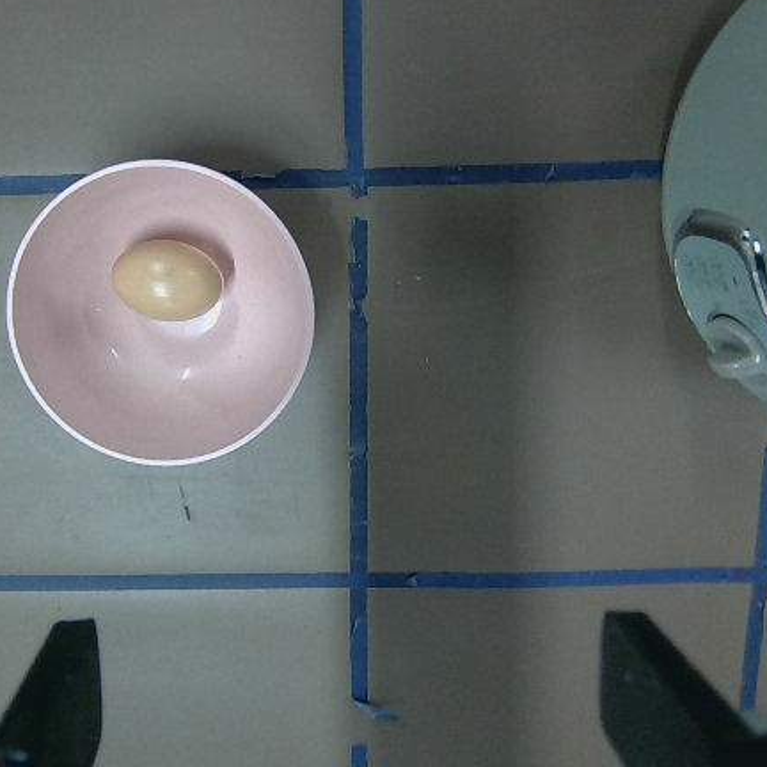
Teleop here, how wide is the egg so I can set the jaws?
Maybe 2.2 in.
